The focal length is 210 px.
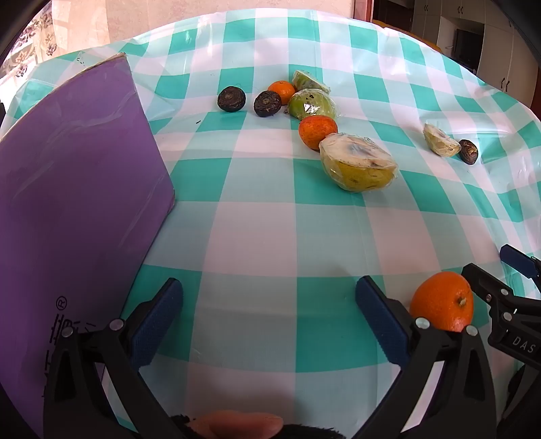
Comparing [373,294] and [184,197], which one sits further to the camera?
[184,197]

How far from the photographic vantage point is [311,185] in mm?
166

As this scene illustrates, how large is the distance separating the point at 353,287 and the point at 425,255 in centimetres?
7.0

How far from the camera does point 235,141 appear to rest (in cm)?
20.8

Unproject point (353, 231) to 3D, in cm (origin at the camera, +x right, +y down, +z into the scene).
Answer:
(5.9, 0.7, 13.9)

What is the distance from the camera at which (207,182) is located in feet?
0.555

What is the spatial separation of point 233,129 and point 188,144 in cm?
5.4

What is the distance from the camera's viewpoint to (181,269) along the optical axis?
0.122 meters

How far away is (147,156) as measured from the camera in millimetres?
109

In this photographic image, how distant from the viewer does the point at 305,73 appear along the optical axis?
234 millimetres

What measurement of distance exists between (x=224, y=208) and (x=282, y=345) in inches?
4.05

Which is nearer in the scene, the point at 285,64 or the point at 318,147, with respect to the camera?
the point at 318,147

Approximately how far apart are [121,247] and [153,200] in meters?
0.040

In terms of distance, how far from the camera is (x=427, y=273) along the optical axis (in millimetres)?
116

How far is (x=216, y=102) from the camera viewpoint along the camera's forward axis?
277 millimetres

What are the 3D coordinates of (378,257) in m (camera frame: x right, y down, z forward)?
(0.074, 0.024, 0.126)

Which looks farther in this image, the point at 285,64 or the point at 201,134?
the point at 285,64

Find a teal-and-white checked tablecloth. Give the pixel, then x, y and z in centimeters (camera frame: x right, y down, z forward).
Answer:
[256, 236], at (-0.9, 0.9, 13.7)

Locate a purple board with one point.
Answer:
(74, 188)
